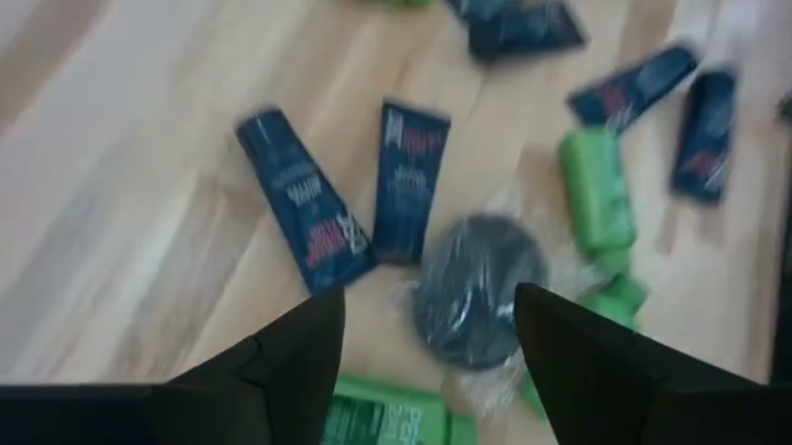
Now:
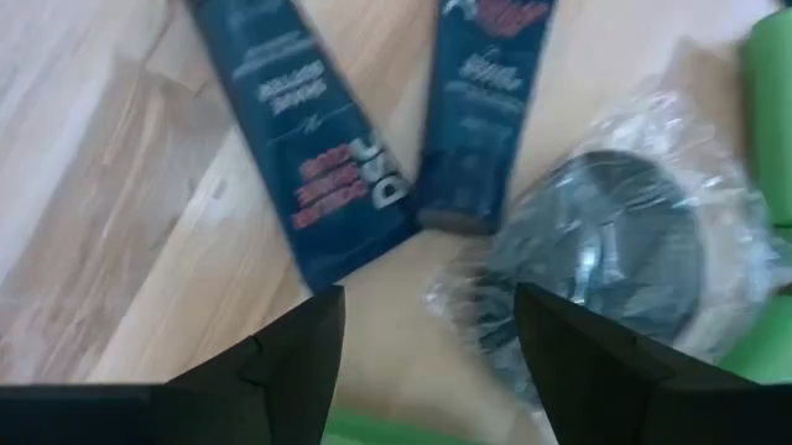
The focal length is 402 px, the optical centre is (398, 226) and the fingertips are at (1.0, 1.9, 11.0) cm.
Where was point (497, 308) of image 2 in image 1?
[427, 308]
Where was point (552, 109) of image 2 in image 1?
[451, 192]
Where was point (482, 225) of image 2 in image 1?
[412, 260]
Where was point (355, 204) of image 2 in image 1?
[340, 251]
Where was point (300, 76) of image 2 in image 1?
[307, 183]
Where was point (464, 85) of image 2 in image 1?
[397, 184]
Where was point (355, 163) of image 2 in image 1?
[339, 229]
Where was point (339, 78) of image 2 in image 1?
[328, 184]
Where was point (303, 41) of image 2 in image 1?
[308, 165]
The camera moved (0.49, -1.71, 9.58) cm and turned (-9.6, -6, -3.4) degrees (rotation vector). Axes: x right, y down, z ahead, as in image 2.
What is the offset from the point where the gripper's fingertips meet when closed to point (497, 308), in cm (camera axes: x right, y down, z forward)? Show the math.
In image 1: (427, 308)
Lens distortion: small
With the camera's turn undone = (427, 308) rotated by (9.6, 6, 3.4) degrees = (466, 243)
Disparity in y = 243 - 308 = -65 px
Pixels from centre = 243 - 226 = 17 px
Depth = (focal length * move down - pixels from centre * move ahead) / disparity = (402 * (-1.71) - 17 * 9.58) / (-65) = (-687.42 - 162.86) / (-65) = -850.28 / (-65) = 13.1 cm
Right of the camera = (x - centre x) * depth / focal length = (497 - 398) * 13.1 / 402 = 3.2 cm
Down from the camera = (y - centre y) * depth / focal length = (308 - 226) * 13.1 / 402 = 2.7 cm
Offset = (right, down, depth) - fingertips = (3.2, 2.7, 13.1) - (1.0, 1.9, 11.0) = (2.2, 0.8, 2.1) cm
Would closing now pinch that exact spot? no
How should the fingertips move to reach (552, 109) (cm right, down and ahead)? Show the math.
In image 1: (451, 192)
Lens distortion: small
With the camera's turn undone = (451, 192) rotated by (9.6, 6, 3.4) degrees = (501, 126)
Disparity in x = 501 - 552 = -51 px
Pixels from centre = 501 - 398 = 103 px
Depth = (focal length * move right - pixels from centre * move ahead) / disparity = (402 * 0.49 - 103 * 9.58) / (-51) = (196.98 - 986.74) / (-51) = -789.76 / (-51) = 15.5 cm
Right of the camera = (x - centre x) * depth / focal length = (552 - 398) * 15.5 / 402 = 5.9 cm
Down from the camera = (y - centre y) * depth / focal length = (109 - 226) * 15.5 / 402 = -4.5 cm
Offset = (right, down, depth) - fingertips = (5.9, -4.5, 15.5) - (1.0, 1.9, 11.0) = (4.9, -6.4, 4.5) cm
Would closing now pinch that exact spot? no
